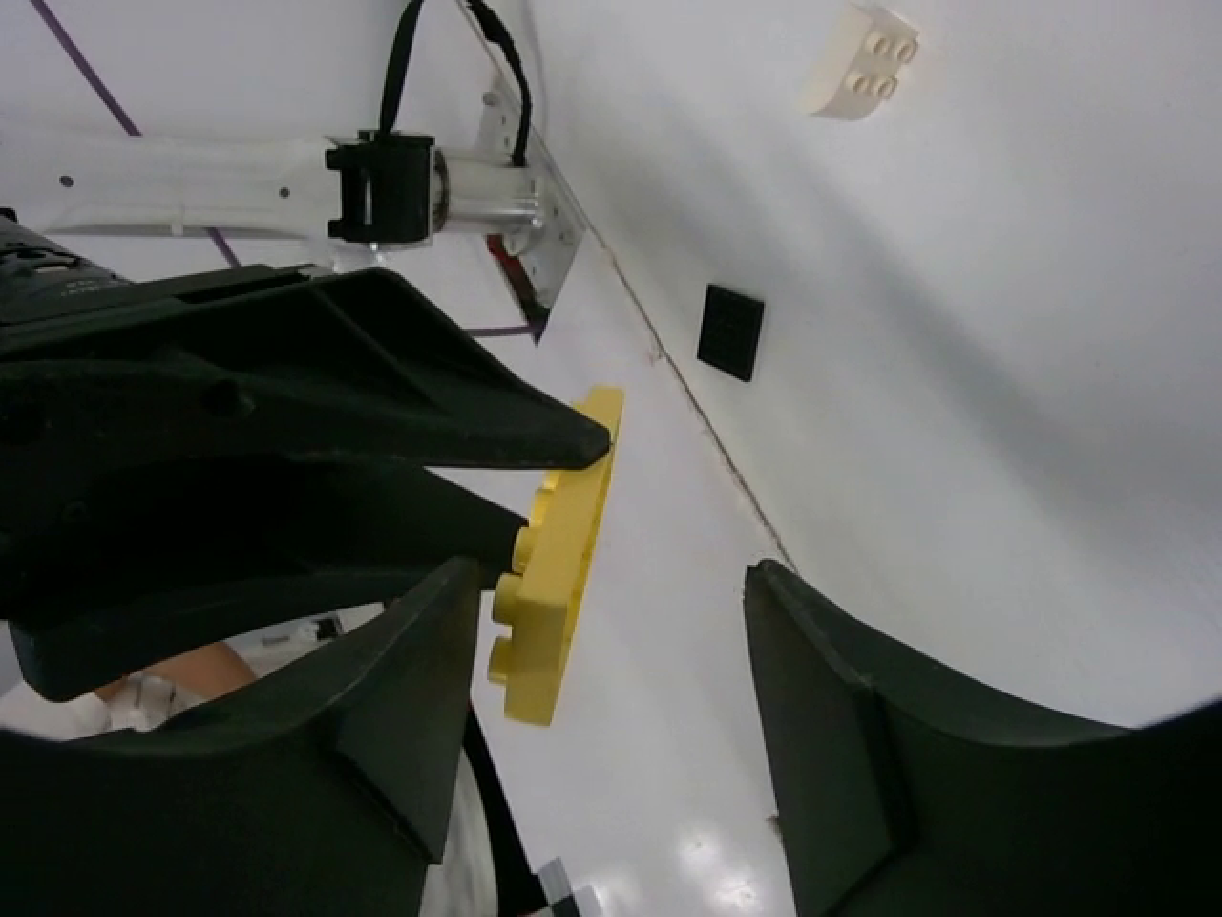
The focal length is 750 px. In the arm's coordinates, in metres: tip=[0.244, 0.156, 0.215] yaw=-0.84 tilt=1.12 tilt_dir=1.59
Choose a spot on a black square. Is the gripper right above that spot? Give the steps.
Black square: pixel (730, 331)
Spot straight below the gripper: (610, 577)
Error right in the picture ≈ -0.228 m (as if seen from straight overhead; perspective puts the point's pixel right of the landing spot)
Error up in the picture ≈ 0.033 m
Picture right, in the arm's axes = (cos(yaw), sin(yaw)) = (cos(-0.84), sin(-0.84)) = (0.667, -0.745)
Picture up, in the arm's axes = (-sin(yaw), cos(yaw)) = (0.745, 0.667)
Move = error right × picture right + error up × picture up = -0.228 × (0.667, -0.745) + 0.033 × (0.745, 0.667) = (-0.127, 0.192) m
Goal = tip + move = (0.244, 0.156) + (-0.127, 0.192) = (0.117, 0.348) m
Distance to move = √((-0.127)² + 0.192²) = 0.230 m
Lined up (within 0.02 m)? 0.230 ≥ 0.02, so no
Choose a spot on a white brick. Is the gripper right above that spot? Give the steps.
White brick: pixel (860, 58)
Spot straight below the gripper: (610, 577)
Error right in the picture ≈ -0.119 m (as if seen from straight overhead; perspective puts the point's pixel right of the landing spot)
Error up in the picture ≈ 0.152 m
Picture right, in the arm's axes = (cos(yaw), sin(yaw)) = (cos(-0.84), sin(-0.84)) = (0.667, -0.745)
Picture up, in the arm's axes = (-sin(yaw), cos(yaw)) = (0.745, 0.667)
Move = error right × picture right + error up × picture up = -0.119 × (0.667, -0.745) + 0.152 × (0.745, 0.667) = (0.034, 0.190) m
Goal = tip + move = (0.244, 0.156) + (0.034, 0.190) = (0.278, 0.346) m
Distance to move = √(0.034² + 0.190²) = 0.193 m
Lined up (within 0.02 m)? 0.193 ≥ 0.02, so no
